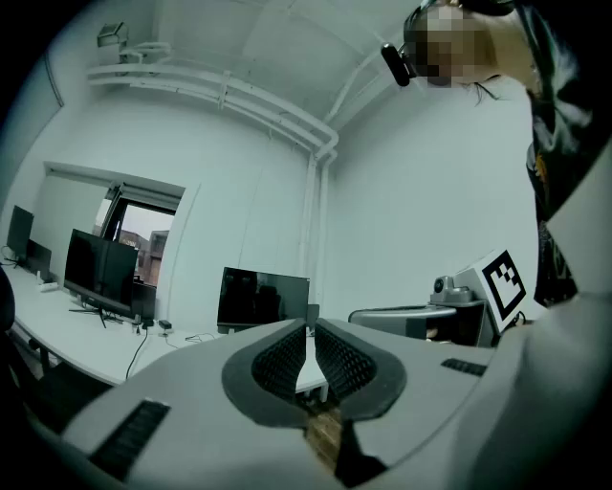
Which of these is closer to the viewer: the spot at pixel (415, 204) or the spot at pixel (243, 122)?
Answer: spot at pixel (415, 204)
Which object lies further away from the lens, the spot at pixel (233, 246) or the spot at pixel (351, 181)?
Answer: spot at pixel (351, 181)
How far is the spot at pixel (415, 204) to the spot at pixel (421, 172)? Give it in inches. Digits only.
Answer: 10.8
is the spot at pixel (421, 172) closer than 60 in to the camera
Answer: yes
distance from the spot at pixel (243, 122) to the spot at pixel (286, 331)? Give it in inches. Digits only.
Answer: 83.9
